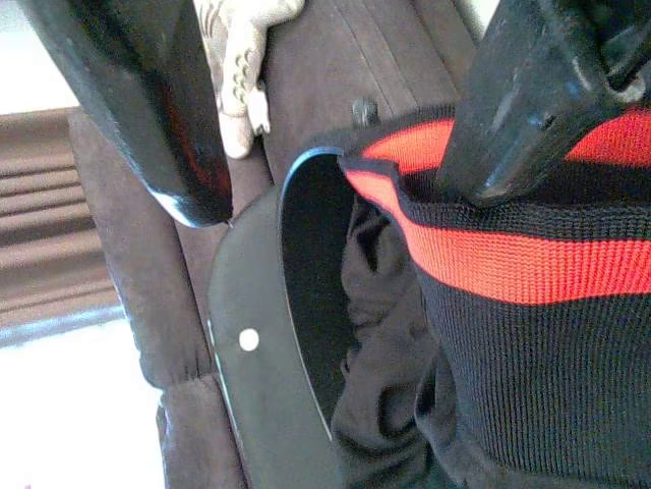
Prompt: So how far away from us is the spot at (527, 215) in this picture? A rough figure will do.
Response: Around 78mm.

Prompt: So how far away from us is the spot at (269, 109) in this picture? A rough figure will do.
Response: Around 899mm.

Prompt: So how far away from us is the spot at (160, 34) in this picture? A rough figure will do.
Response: Around 61mm.

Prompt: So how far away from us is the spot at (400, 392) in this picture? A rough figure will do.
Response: Around 245mm.

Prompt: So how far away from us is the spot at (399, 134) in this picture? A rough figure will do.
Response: Around 127mm.

